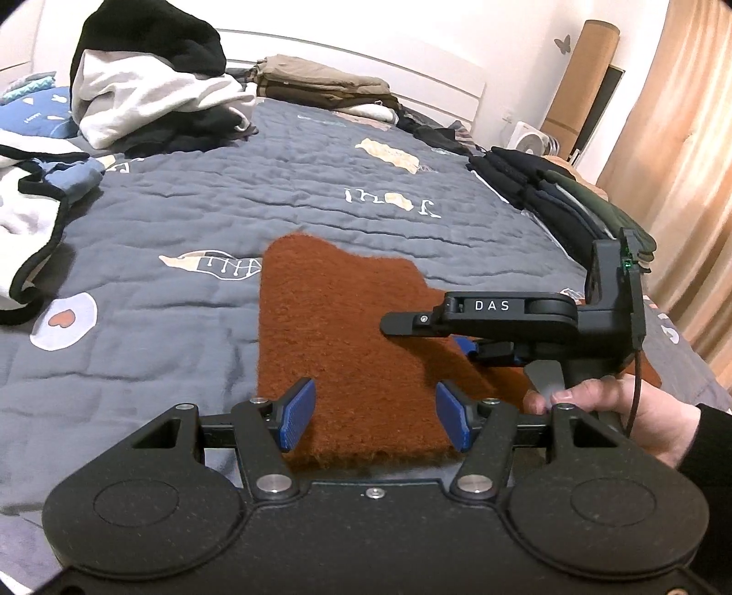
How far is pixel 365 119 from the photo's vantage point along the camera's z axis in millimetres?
1332

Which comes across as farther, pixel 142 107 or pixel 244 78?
pixel 244 78

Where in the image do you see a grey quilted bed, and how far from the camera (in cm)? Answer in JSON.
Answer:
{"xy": [192, 201], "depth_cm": 38.9}

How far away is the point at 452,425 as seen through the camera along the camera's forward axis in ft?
0.361

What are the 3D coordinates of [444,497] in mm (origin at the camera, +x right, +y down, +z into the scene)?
(13, 37, 57)

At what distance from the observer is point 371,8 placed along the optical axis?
1.279 meters

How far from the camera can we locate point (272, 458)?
0.069m

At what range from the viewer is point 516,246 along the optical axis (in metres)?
0.645

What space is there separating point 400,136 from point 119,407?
1333mm

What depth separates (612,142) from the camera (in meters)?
1.477

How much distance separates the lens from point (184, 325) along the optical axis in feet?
0.806

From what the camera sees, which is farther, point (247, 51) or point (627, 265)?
point (247, 51)

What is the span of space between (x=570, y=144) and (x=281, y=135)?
5.912ft

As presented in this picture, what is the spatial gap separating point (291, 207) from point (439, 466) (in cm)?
38.5

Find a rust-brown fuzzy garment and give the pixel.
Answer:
(348, 338)

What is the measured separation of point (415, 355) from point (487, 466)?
19.2cm

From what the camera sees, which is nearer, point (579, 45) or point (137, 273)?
point (137, 273)

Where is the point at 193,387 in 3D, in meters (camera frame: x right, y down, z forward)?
(-0.128, 0.060, 0.211)

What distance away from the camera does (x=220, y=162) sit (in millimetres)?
514
